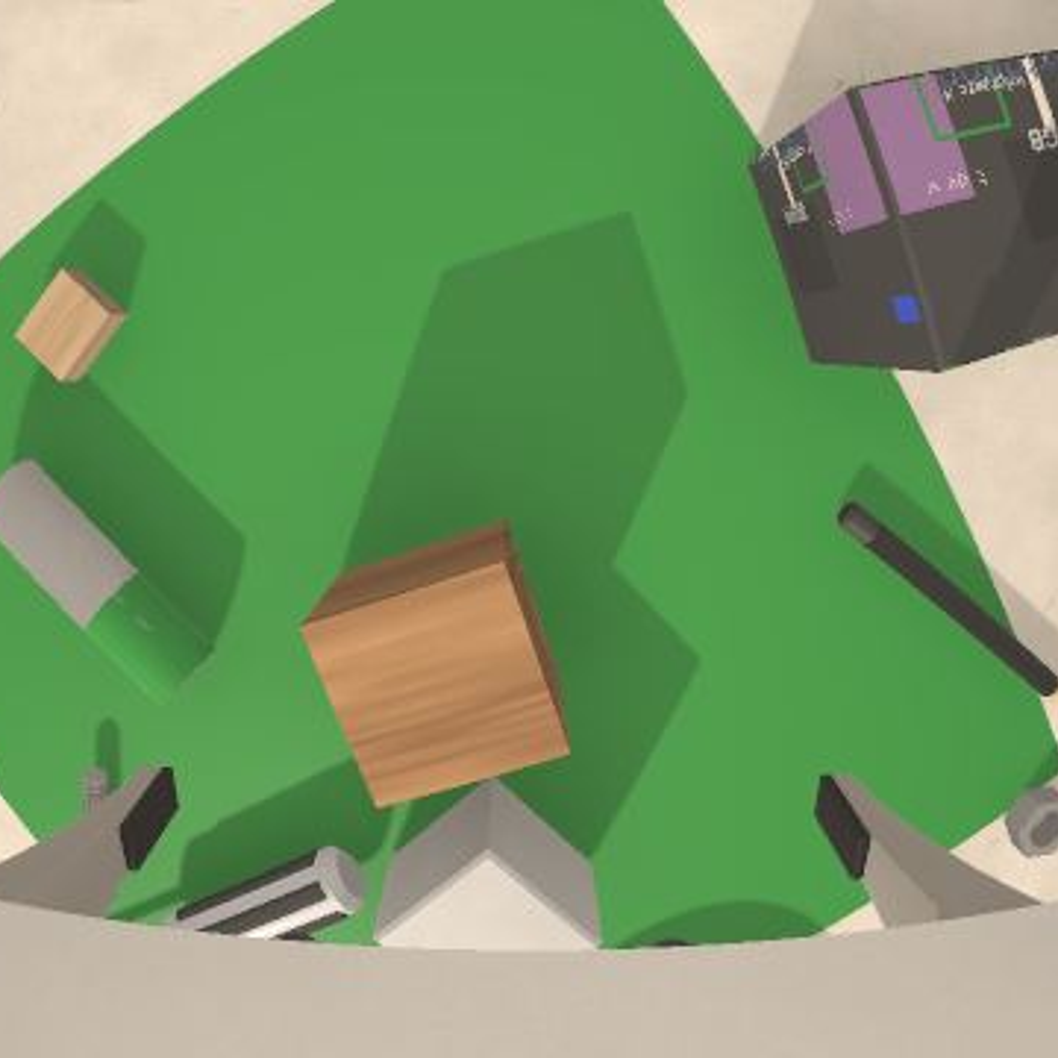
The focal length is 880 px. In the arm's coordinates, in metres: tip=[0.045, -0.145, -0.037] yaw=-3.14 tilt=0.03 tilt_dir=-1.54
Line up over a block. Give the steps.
Block: pixel (439, 665)
Spot straight below the gripper: (499, 679)
Offset right in the image ≈ -0.012 m
Offset up in the image ≈ 0.003 m
Image right, in the arm's axes = (cos(yaw), sin(yaw)) = (cos(-3.14), sin(-3.14)) = (-1.000, -0.002)
Image up, in the arm's axes = (-sin(yaw), cos(yaw)) = (0.002, -1.000)
Move = offset right · image right + offset up · image up = -0.012 · (-1.000, -0.002) + 0.003 · (0.002, -1.000) = (0.012, -0.003) m
Target = tip + move = (0.045, -0.145) + (0.012, -0.003) = (0.057, -0.148) m
Distance to move = √(0.012² + (-0.003)²) = 0.012 m
Lined up already (within 0.02 m)? 0.012 < 0.02, so yes
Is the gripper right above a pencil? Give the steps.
Pencil: pixel (950, 601)
Spot straight below the gripper: (499, 679)
Offset right in the image ≈ 0.118 m
Offset up in the image ≈ 0.006 m
Image right, in the arm's axes = (cos(yaw), sin(yaw)) = (cos(-3.14), sin(-3.14)) = (-1.000, -0.002)
Image up, in the arm's axes = (-sin(yaw), cos(yaw)) = (0.002, -1.000)
Move = offset right · image right + offset up · image up = 0.118 · (-1.000, -0.002) + 0.006 · (0.002, -1.000) = (-0.118, -0.006) m
Target = tip + move = (0.045, -0.145) + (-0.118, -0.006) = (-0.073, -0.151) m
Distance to move = √((-0.118)² + (-0.006)²) = 0.118 m
Lined up (within 0.02 m)? 0.118 ≥ 0.02, so no
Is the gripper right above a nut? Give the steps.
Nut: pixel (1047, 830)
Spot straight below the gripper: (499, 679)
Offset right in the image ≈ 0.171 m
Offset up in the image ≈ -0.071 m
Image right, in the arm's axes = (cos(yaw), sin(yaw)) = (cos(-3.14), sin(-3.14)) = (-1.000, -0.002)
Image up, in the arm's axes = (-sin(yaw), cos(yaw)) = (0.002, -1.000)
Move = offset right · image right + offset up · image up = 0.171 · (-1.000, -0.002) + (-0.071) · (0.002, -1.000) = (-0.171, 0.071) m
Target = tip + move = (0.045, -0.145) + (-0.171, 0.071) = (-0.126, -0.074) m
Distance to move = √((-0.171)² + 0.071²) = 0.185 m
Lined up (within 0.02 m)? 0.185 ≥ 0.02, so no
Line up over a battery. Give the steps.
Battery: pixel (92, 580)
Spot straight below the gripper: (499, 679)
Offset right in the image ≈ -0.100 m
Offset up in the image ≈ 0.012 m
Image right, in the arm's axes = (cos(yaw), sin(yaw)) = (cos(-3.14), sin(-3.14)) = (-1.000, -0.002)
Image up, in the arm's axes = (-sin(yaw), cos(yaw)) = (0.002, -1.000)
Move = offset right · image right + offset up · image up = -0.100 · (-1.000, -0.002) + 0.012 · (0.002, -1.000) = (0.100, -0.012) m
Target = tip + move = (0.045, -0.145) + (0.100, -0.012) = (0.145, -0.157) m
Distance to move = √(0.100² + (-0.012)²) = 0.101 m
Lined up already (within 0.02 m)? 0.101 ≥ 0.02, so no
